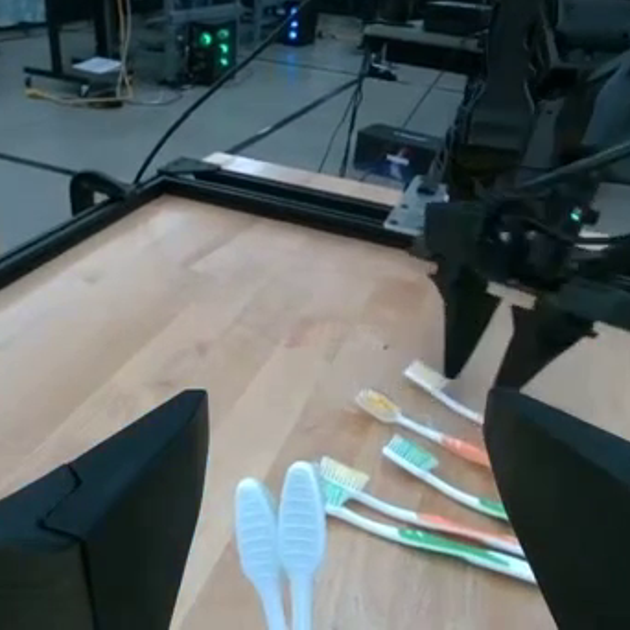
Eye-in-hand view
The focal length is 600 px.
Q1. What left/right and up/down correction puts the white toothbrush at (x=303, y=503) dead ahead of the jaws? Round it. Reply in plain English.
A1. To face the white toothbrush at (x=303, y=503) head-on, the hand should translate 0.01 meters left and 0.05 meters down.

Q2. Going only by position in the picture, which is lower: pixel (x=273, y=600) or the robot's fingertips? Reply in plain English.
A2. In the picture, pixel (x=273, y=600) appears lower than the robot's fingertips.

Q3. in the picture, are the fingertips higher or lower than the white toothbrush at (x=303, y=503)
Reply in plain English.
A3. In the picture, the fingertips appear higher than the white toothbrush at (x=303, y=503).

